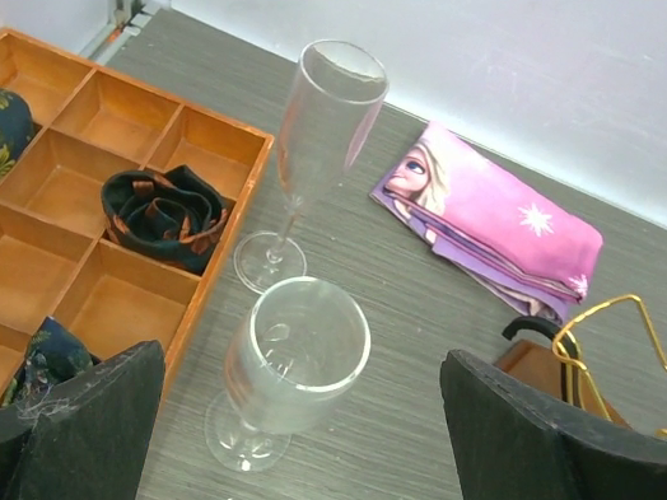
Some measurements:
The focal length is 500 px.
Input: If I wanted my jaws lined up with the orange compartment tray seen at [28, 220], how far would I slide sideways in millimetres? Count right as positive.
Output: -207
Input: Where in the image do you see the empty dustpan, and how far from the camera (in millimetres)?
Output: Empty dustpan not found.
